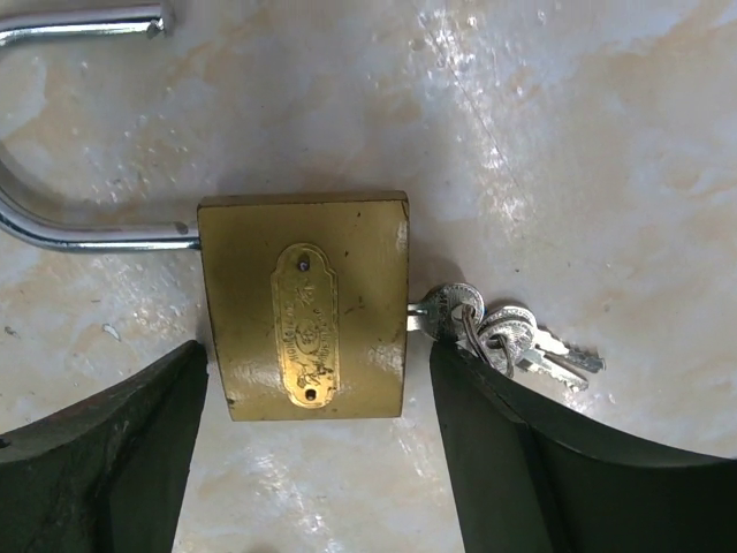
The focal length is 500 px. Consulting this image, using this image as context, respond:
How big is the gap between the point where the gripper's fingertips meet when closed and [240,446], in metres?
0.050

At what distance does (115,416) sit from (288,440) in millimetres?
90

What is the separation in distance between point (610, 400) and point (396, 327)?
0.083m

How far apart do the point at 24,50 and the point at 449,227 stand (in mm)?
111

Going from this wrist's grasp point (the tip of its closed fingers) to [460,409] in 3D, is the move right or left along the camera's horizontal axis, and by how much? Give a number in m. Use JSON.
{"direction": "right", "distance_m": 0.035}

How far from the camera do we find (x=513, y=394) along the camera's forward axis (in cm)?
10.0

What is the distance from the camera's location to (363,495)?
0.180 metres

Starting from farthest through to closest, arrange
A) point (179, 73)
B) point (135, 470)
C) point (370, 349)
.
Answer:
point (370, 349), point (179, 73), point (135, 470)

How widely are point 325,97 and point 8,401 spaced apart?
139 millimetres

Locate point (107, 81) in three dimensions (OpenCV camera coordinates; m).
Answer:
(-0.061, -0.046, 0.112)

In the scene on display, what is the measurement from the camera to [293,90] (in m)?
0.116

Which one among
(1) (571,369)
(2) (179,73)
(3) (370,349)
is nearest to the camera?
(2) (179,73)

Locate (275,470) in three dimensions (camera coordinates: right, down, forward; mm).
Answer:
(-33, 68, 172)

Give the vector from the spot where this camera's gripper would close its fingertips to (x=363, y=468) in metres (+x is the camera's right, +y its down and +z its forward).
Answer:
(0.012, 0.045, 0.025)

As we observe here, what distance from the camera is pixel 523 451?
0.081 metres

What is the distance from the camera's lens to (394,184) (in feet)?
0.422

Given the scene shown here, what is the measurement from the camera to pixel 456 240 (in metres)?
0.137

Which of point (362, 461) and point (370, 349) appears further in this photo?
point (362, 461)

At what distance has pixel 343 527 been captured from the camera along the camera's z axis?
0.187 metres

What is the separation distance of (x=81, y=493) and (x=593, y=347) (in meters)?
0.141

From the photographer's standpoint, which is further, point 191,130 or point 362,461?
point 362,461

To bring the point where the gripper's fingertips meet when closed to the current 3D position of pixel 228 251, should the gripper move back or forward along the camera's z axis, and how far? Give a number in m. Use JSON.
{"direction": "back", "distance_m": 0.028}

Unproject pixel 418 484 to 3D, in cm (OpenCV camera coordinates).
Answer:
(1.8, 7.4, 17.9)

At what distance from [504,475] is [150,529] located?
0.228 ft

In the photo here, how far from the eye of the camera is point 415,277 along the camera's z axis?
0.462 ft

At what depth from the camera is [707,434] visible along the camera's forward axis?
0.175 m

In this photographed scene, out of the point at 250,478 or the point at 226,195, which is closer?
the point at 226,195
